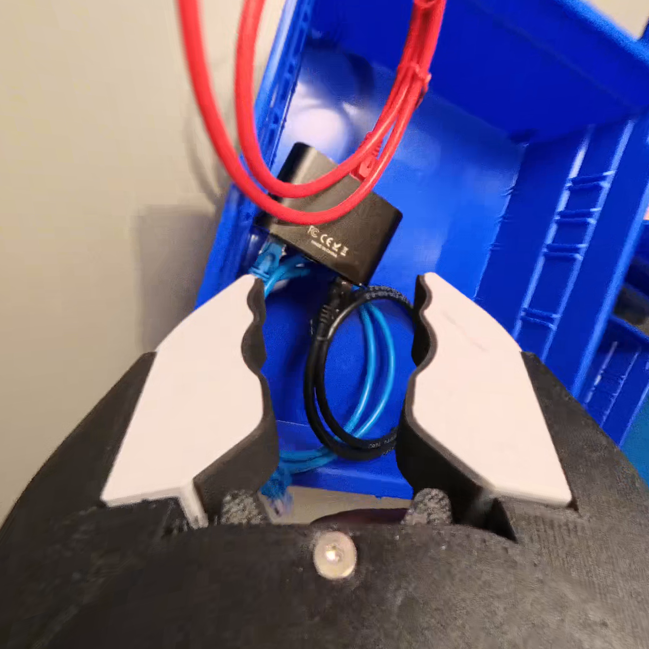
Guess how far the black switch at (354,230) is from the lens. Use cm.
20.4 centimeters.

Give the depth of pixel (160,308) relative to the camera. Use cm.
Maybe 24.6 centimeters.

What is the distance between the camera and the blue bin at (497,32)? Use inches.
It's roughly 7.2 inches from the lens.

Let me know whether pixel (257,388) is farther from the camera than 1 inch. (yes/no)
yes

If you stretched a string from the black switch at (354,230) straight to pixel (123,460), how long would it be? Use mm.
About 164 millimeters, straight-line.

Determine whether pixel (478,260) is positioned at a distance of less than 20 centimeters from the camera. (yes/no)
no

